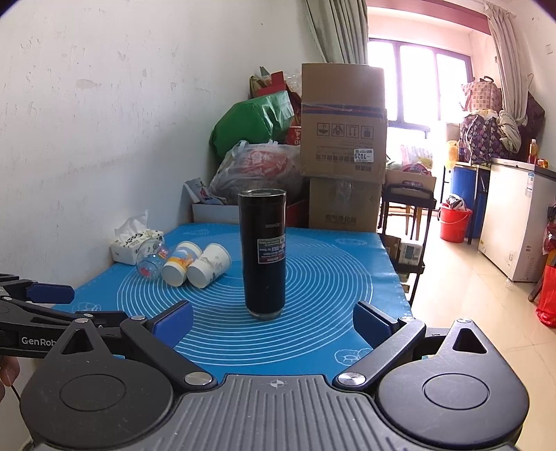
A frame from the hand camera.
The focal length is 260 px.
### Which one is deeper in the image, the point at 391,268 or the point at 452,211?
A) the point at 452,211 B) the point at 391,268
A

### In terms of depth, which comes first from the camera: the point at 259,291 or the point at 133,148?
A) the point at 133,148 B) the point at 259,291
B

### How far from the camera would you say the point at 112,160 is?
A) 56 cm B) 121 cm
A

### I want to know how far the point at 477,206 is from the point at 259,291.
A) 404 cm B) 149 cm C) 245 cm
C

